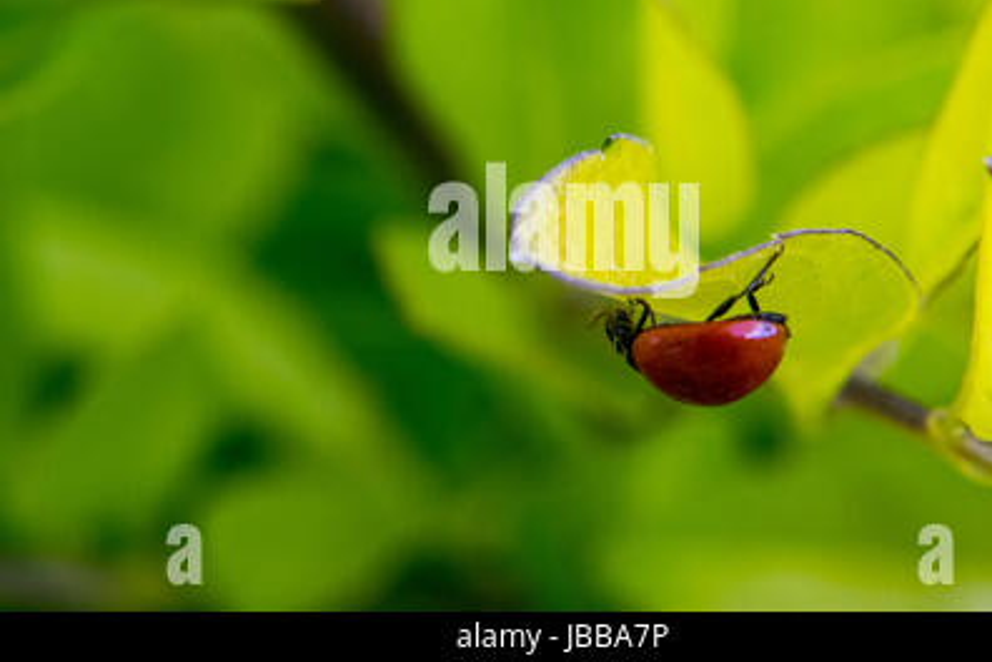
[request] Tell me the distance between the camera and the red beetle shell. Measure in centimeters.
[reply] 7.8
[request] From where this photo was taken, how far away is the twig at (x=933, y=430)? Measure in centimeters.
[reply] 7.9
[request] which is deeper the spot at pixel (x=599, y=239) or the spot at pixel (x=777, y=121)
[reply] spot at pixel (x=777, y=121)
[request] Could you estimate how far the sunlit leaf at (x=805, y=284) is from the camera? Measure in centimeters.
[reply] 7.3
